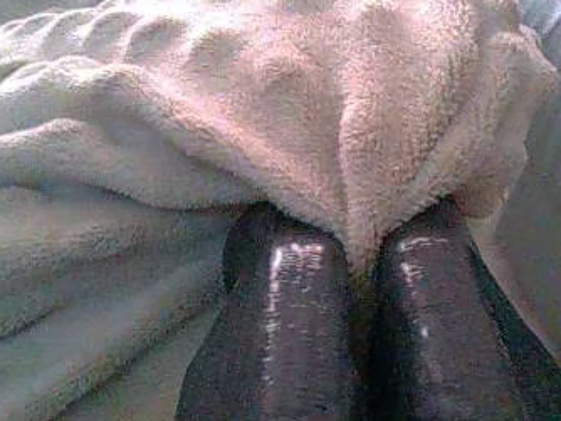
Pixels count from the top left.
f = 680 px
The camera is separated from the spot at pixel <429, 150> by 0.082 metres.
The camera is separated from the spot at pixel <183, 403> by 0.067 metres.
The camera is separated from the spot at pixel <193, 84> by 0.097 metres.
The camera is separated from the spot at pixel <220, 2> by 0.124 metres.
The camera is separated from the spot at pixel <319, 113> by 0.086 metres.
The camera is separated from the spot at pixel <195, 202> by 0.093 metres.
